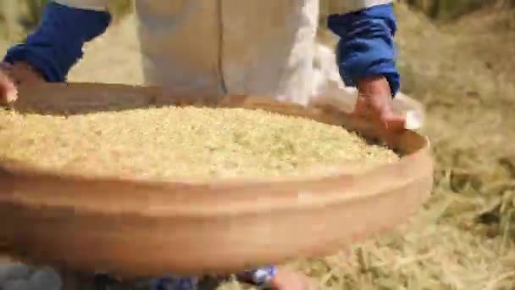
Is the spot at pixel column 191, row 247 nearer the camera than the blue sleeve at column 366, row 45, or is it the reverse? The spot at pixel column 191, row 247.
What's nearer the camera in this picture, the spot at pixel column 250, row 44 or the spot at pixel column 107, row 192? The spot at pixel column 107, row 192.
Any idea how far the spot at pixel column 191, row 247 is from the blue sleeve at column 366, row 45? 0.92 m.
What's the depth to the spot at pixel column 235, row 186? 1.82 m.
